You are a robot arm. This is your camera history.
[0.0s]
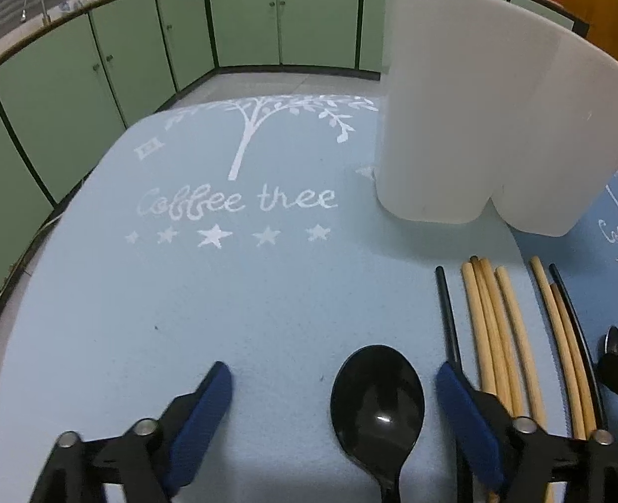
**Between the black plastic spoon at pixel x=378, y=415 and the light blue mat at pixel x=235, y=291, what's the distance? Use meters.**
Around 0.084 meters

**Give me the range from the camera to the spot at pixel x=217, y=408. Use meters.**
Around 0.094 meters

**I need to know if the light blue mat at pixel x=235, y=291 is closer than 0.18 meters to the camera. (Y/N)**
Y

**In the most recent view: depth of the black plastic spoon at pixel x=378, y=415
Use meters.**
Around 0.089 meters

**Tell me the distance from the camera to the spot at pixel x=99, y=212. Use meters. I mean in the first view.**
Around 0.183 meters

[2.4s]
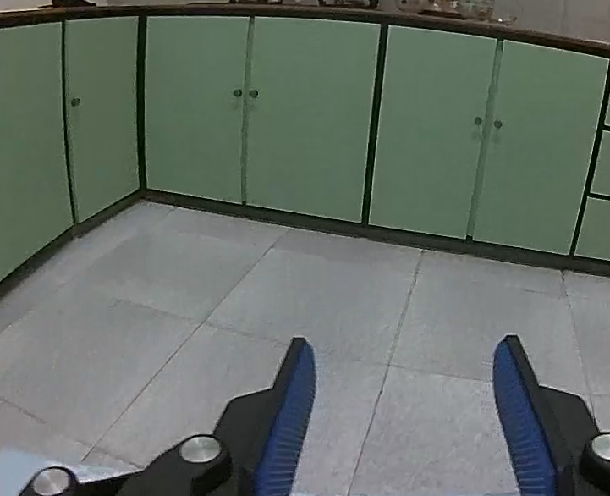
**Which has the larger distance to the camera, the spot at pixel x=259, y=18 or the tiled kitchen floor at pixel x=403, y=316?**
The spot at pixel x=259, y=18

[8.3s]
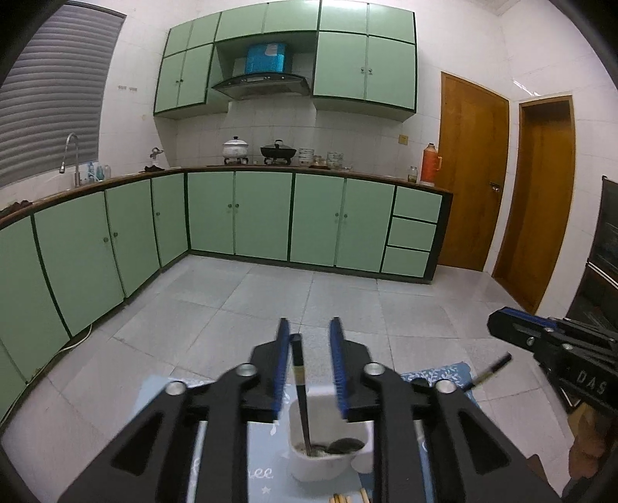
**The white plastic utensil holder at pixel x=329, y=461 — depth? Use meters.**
Around 0.146 meters

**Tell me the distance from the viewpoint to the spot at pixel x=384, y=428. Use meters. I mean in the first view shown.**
Around 0.087 meters

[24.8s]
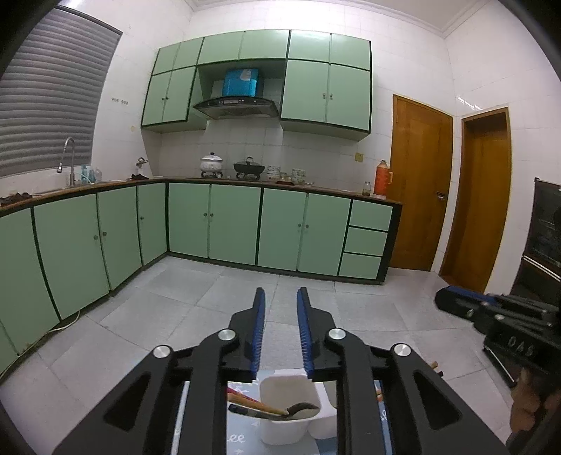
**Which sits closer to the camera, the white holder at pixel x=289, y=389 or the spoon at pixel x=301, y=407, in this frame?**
The spoon

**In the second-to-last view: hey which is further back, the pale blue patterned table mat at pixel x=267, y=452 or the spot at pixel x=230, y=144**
The spot at pixel x=230, y=144

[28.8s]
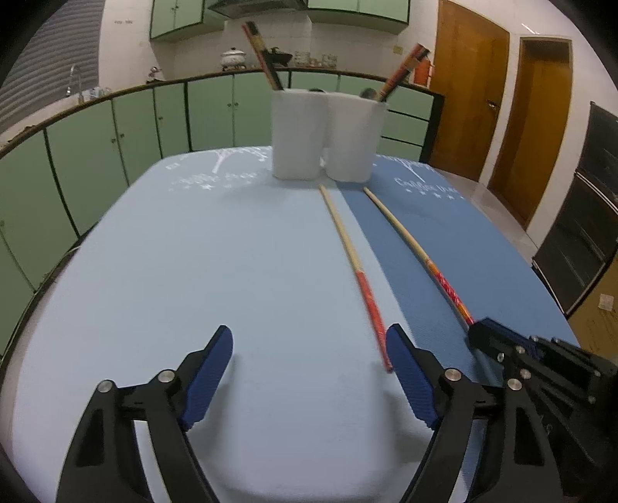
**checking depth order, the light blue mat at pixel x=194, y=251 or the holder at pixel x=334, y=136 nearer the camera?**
The light blue mat

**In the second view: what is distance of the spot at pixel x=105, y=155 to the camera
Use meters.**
Around 1.800 meters

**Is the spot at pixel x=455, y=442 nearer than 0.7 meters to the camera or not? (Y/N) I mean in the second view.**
N

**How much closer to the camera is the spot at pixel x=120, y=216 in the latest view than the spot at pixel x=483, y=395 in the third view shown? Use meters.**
0.564 meters

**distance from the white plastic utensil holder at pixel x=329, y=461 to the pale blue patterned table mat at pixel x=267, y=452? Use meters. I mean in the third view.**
Around 0.142 meters

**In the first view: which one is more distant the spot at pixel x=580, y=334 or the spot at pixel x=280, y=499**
The spot at pixel x=580, y=334

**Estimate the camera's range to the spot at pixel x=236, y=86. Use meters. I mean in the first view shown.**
Around 1.573 meters

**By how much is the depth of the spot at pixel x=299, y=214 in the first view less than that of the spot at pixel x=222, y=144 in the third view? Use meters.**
1.910 meters

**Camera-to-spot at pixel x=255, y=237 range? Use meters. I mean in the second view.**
Around 1.828 meters

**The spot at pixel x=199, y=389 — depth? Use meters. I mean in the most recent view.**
Around 0.073 meters

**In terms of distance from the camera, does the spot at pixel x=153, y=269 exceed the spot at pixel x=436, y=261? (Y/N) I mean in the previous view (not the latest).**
N

